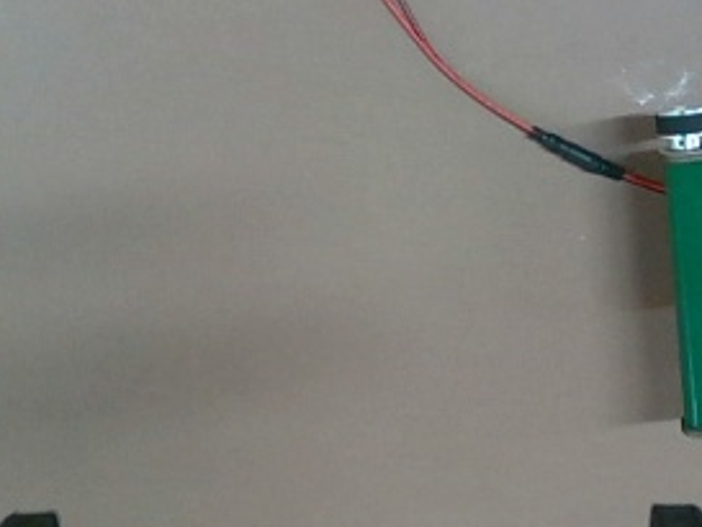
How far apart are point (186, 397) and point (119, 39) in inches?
8.59

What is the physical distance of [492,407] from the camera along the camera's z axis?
618 mm

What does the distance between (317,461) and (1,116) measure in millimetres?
280

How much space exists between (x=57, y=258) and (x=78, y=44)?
0.127m

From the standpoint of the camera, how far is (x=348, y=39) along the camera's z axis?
56.7 centimetres

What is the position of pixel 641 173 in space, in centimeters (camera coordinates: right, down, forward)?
(17.2, -5.3, 57.6)

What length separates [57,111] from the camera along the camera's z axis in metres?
0.587

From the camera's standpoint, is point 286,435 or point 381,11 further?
point 286,435

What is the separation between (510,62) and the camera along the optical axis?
0.565 m

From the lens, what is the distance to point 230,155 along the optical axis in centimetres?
58.8

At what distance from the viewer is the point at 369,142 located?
22.87 inches

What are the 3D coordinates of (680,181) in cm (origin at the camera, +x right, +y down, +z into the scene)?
(17.3, -4.3, 50.9)

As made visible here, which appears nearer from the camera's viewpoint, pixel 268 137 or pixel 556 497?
pixel 268 137

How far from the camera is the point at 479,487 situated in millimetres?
632

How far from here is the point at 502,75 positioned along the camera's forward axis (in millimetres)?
567

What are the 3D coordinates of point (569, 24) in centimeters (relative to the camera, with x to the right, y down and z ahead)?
(12.6, -13.8, 55.7)

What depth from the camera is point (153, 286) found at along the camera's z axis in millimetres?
610

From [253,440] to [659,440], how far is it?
250 mm

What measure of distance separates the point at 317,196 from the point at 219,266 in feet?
0.237

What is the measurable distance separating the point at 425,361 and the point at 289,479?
0.113 m

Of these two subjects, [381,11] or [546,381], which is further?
[546,381]
